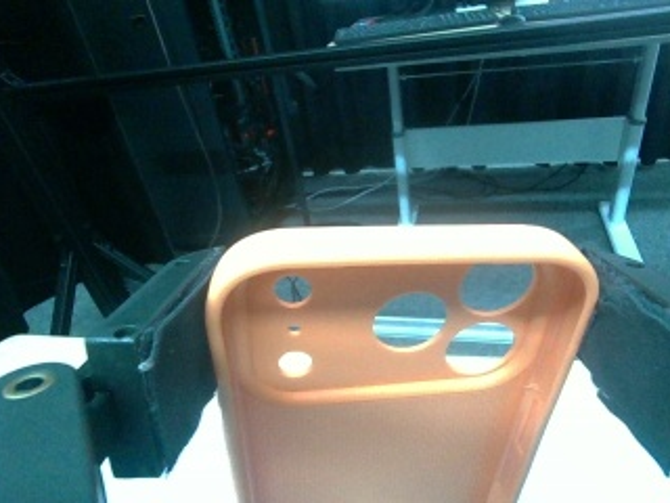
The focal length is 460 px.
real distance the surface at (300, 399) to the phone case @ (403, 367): 0.022 metres
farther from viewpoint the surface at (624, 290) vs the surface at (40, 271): the surface at (40, 271)
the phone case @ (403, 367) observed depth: 0.091 metres
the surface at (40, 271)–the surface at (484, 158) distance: 1.494 metres
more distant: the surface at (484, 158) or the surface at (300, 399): the surface at (484, 158)
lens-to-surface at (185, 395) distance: 0.078 metres
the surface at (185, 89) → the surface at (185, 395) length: 1.410 metres
